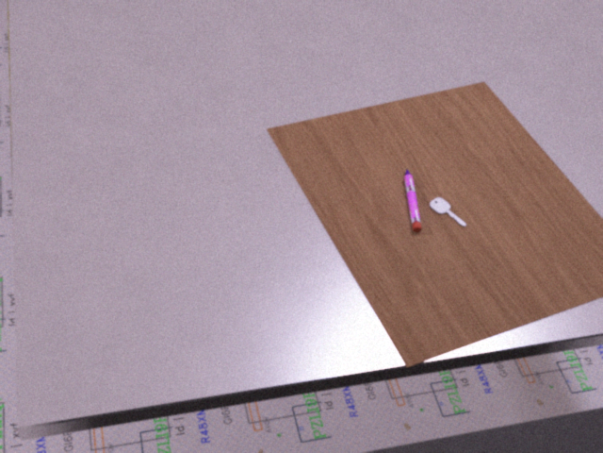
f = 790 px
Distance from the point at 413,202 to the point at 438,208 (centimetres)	3.8 cm
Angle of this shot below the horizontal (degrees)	49°
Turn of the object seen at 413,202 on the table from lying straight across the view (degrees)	88°
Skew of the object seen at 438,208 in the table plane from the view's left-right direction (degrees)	46°
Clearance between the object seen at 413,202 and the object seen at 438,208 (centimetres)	1.9 cm
